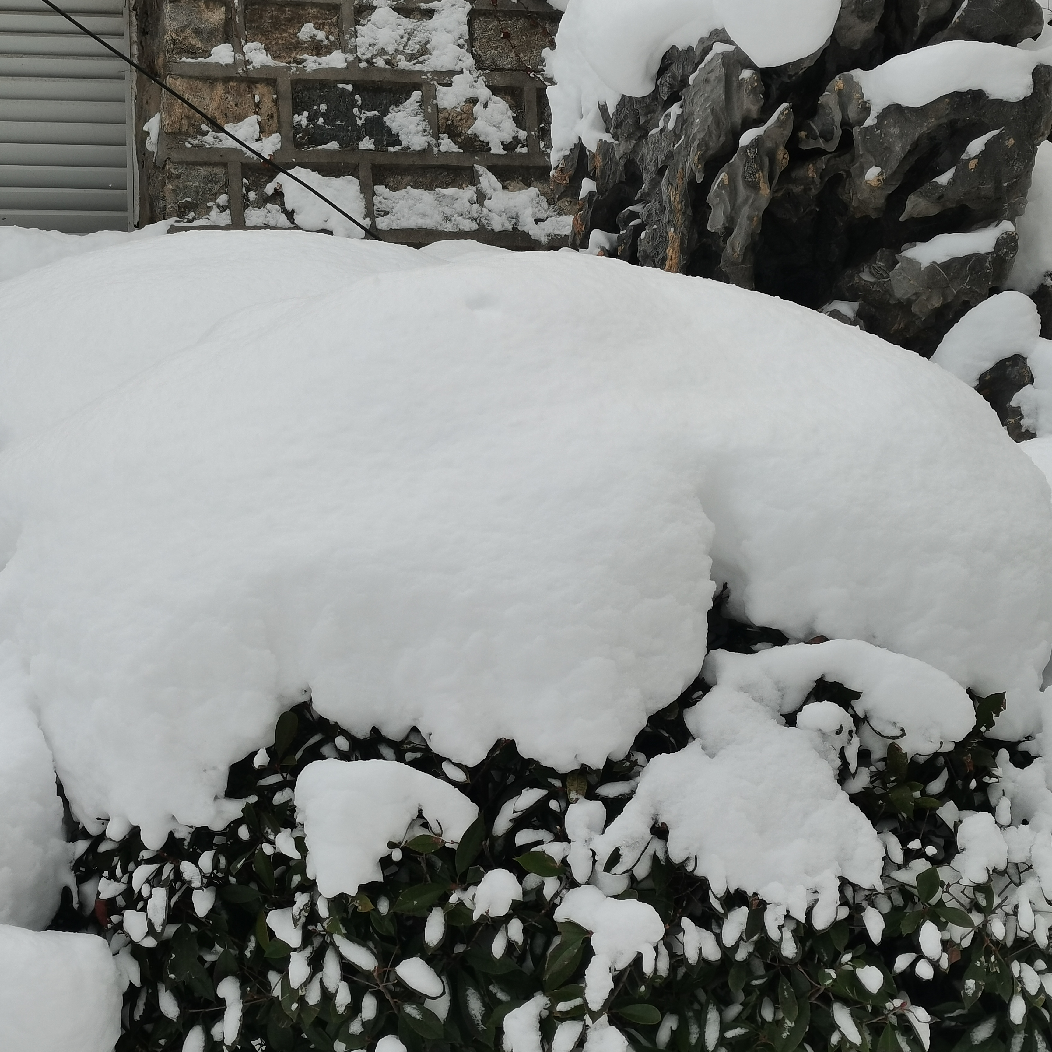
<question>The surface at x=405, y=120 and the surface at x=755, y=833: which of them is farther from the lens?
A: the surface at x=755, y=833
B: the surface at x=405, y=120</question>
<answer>B: the surface at x=405, y=120</answer>
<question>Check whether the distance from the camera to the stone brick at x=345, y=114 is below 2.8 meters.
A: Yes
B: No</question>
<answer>B: No</answer>
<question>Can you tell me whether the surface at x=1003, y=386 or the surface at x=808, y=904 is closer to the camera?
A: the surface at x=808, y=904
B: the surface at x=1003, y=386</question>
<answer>A: the surface at x=808, y=904</answer>
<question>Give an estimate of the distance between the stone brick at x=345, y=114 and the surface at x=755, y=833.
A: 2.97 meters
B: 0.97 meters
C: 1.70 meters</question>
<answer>A: 2.97 meters</answer>
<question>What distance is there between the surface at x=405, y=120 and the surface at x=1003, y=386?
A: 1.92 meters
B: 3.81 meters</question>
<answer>A: 1.92 meters</answer>
